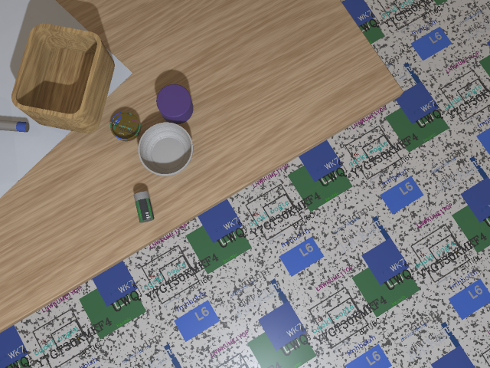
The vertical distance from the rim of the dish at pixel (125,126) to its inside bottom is 1 centimeter.
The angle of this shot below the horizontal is 79 deg.
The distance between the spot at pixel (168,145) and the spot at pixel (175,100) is 8 centimeters.
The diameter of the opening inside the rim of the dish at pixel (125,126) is 5 centimeters.
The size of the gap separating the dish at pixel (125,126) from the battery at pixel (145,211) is 10 centimeters.
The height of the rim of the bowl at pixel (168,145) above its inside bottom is 3 centimeters.
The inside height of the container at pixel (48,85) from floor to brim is 8 centimeters.
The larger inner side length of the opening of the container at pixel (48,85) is 14 centimeters.
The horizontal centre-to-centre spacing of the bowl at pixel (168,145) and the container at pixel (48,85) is 22 centimeters.
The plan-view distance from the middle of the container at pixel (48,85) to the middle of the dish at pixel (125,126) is 12 centimeters.
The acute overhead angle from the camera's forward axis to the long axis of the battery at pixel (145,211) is 14 deg.
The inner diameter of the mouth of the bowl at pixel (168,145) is 9 centimeters.
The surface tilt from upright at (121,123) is 90 deg.
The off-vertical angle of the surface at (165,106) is 90 deg.
